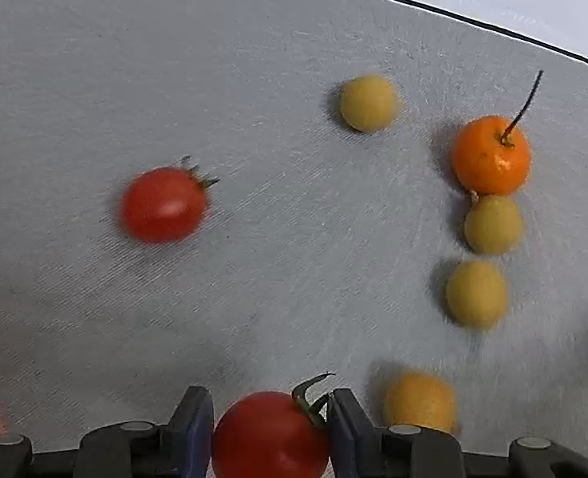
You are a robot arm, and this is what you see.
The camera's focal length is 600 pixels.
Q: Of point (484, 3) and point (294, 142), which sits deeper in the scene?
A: point (484, 3)
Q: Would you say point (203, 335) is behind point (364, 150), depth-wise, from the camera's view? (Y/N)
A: N
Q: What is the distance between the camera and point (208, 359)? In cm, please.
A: 22.1
